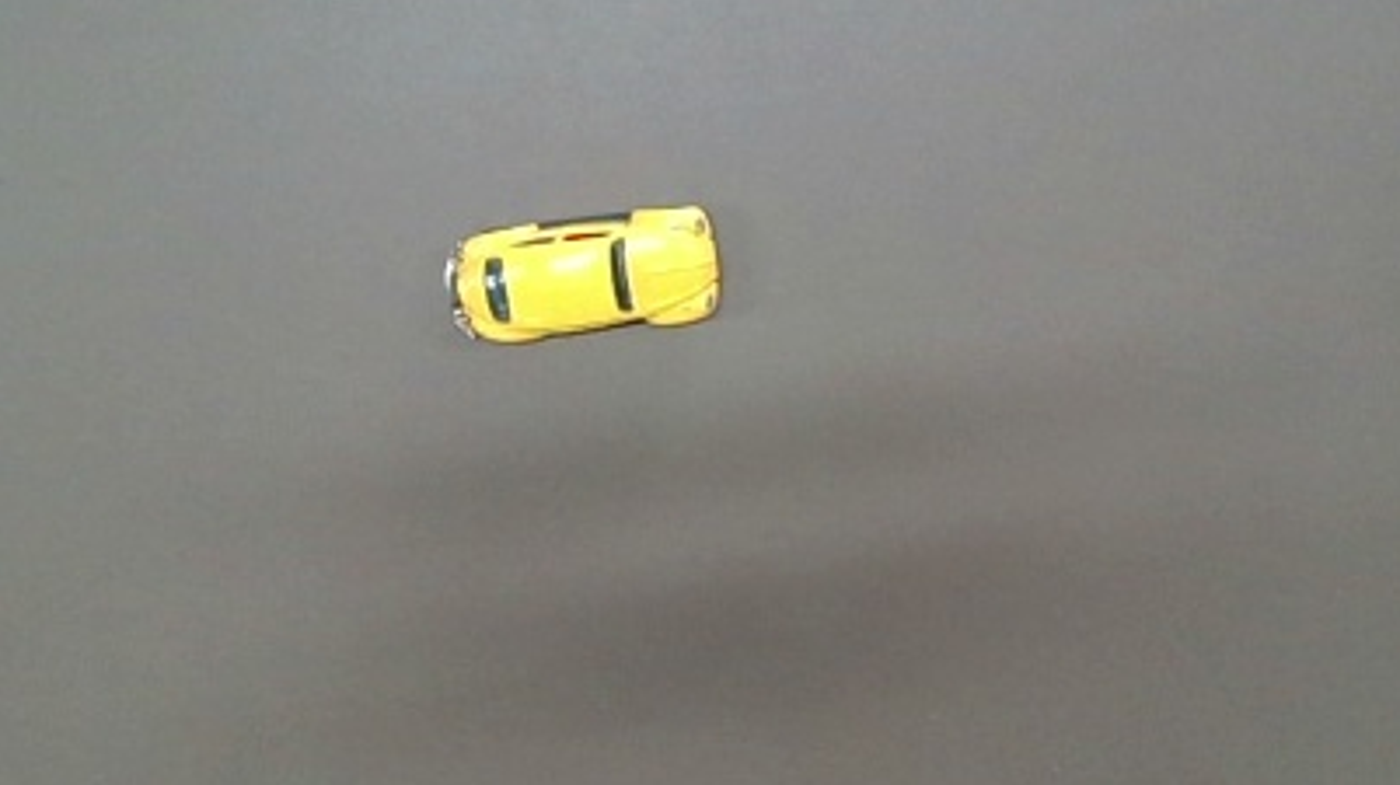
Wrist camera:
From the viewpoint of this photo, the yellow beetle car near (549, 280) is 21.1 in away.
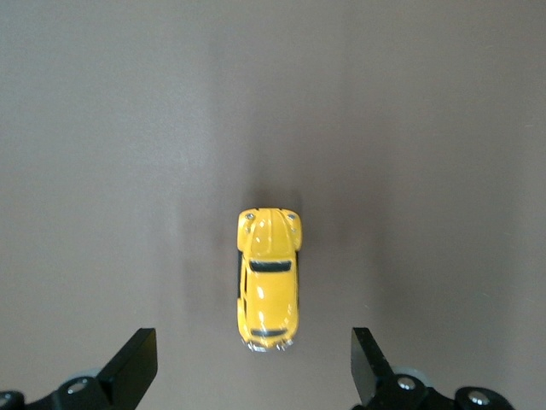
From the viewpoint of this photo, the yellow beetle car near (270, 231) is 9.2 in away.
